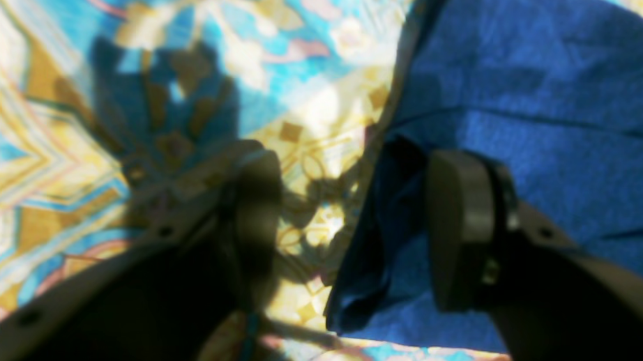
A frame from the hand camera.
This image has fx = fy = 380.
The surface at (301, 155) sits 14.5 cm from the camera.
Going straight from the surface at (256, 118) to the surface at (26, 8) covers 7.2 cm.
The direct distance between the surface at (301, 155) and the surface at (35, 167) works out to 8.8 cm.
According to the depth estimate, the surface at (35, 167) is 13.8 cm from the camera.
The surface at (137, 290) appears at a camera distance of 7.1 cm.
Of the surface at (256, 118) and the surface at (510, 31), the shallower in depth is the surface at (510, 31).
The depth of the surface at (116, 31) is 12.8 cm.
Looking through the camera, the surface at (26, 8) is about 12.4 cm away.
